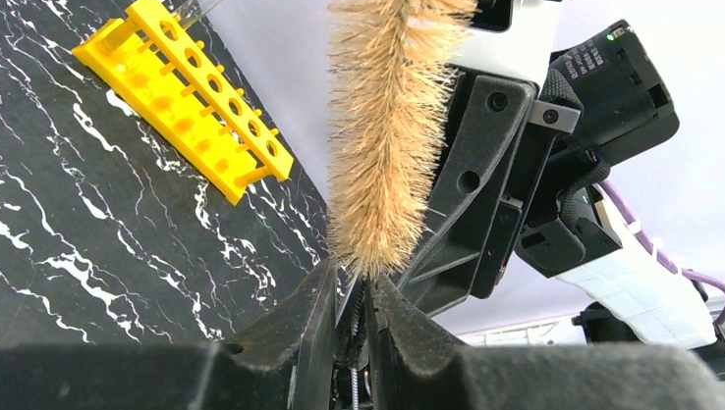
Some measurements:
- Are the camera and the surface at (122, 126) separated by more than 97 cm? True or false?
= False.
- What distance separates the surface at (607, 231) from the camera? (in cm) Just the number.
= 29.4
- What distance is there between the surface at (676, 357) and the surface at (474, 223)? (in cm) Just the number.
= 15.7
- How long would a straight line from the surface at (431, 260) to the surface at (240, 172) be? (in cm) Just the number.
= 42.2
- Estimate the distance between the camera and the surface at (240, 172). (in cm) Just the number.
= 55.0
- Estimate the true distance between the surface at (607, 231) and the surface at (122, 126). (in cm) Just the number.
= 45.5
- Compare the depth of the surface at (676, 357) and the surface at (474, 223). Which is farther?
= surface at (474, 223)
